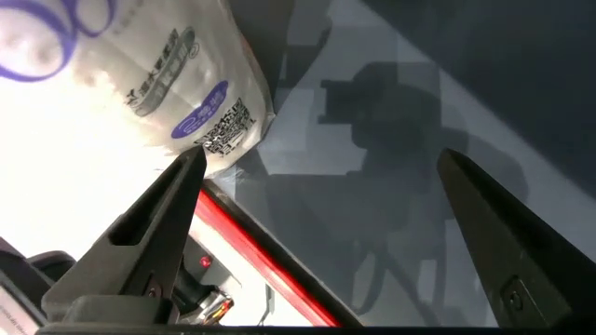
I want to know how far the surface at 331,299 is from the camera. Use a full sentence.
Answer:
The surface at 331,299 is at a depth of 16.8 centimeters.
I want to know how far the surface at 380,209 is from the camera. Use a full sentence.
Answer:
The surface at 380,209 is at a depth of 16.9 centimeters.
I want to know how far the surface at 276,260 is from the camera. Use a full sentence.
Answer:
The surface at 276,260 is at a depth of 17.5 centimeters.
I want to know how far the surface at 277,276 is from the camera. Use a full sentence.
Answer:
The surface at 277,276 is at a depth of 17.1 centimeters.
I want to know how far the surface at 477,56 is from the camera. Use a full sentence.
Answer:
The surface at 477,56 is at a depth of 17.4 centimeters.
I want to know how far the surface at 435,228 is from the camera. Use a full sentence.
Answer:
The surface at 435,228 is at a depth of 16.7 centimeters.
